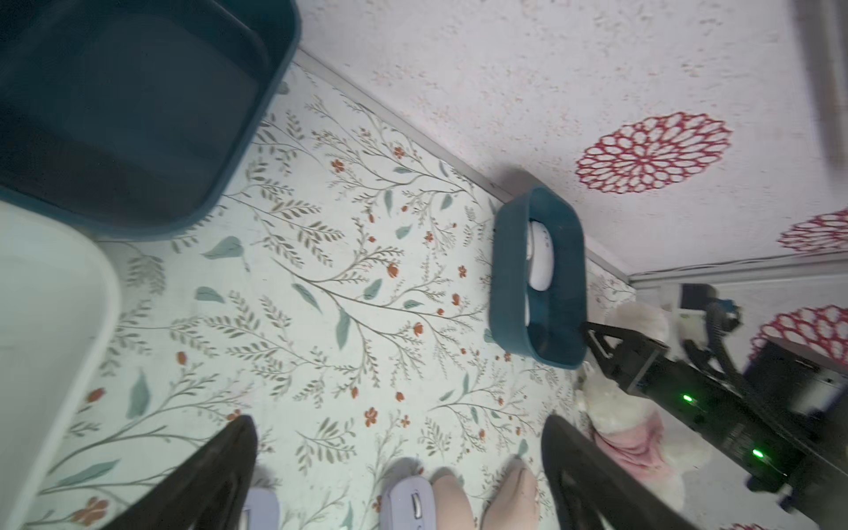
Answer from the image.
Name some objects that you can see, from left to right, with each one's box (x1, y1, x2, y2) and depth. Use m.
1. dark teal plastic bin: [0, 0, 300, 238], 0.228 m
2. dark teal plastic bin: [490, 187, 587, 369], 0.489 m
3. white computer mouse: [528, 221, 554, 291], 0.475 m

